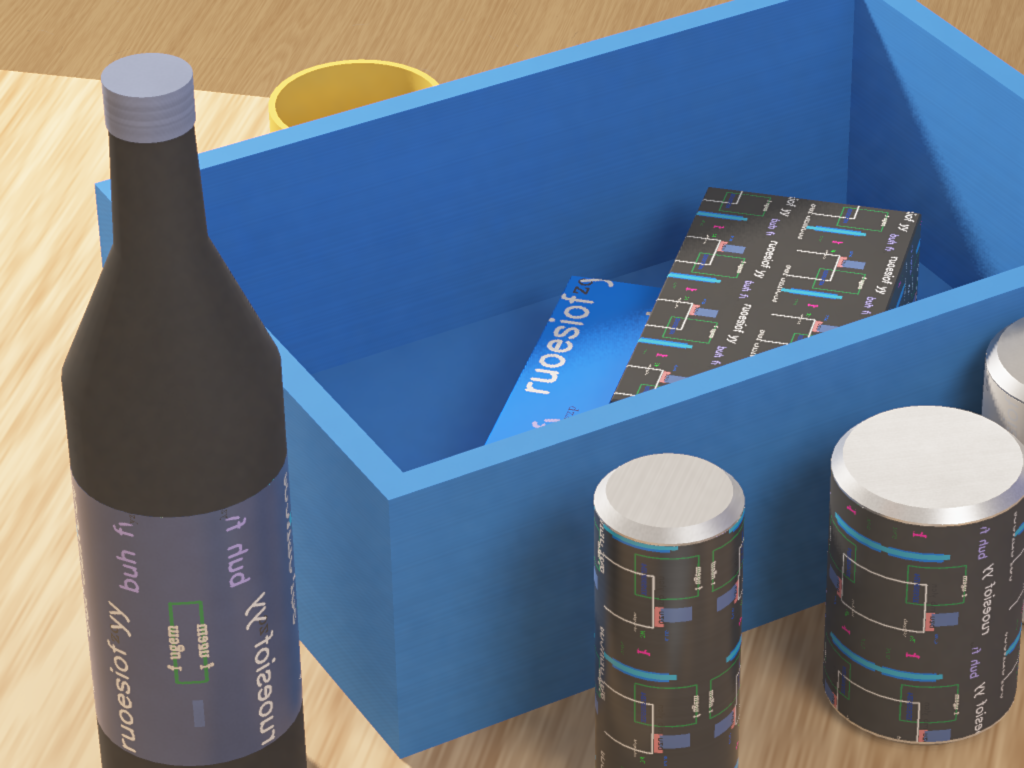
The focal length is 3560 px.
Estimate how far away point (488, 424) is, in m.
1.519
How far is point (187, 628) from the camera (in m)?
1.242
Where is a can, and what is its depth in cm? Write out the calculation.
Pixel: (924, 575)
Edge pixels: (918, 744), (932, 406)
Size in the image = √((932 - 918)² + (744 - 406)²) = 338 px
Physical size ≈ 12.7 cm
Distance = focal length × physical size / size in the image = 3560 × 12.7 / 338 = 133.8 cm
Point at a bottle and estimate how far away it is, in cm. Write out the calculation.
Pixel: (179, 466)
Edge pixels: (65, 420), (283, 406)
Size in the image = √((283 - 65)² + (420 - 406)²) = 218 px
Physical size ≈ 7.5 cm
Distance = focal length × physical size / size in the image = 3560 × 7.5 / 218 = 122.5 cm
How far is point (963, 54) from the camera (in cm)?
154.1
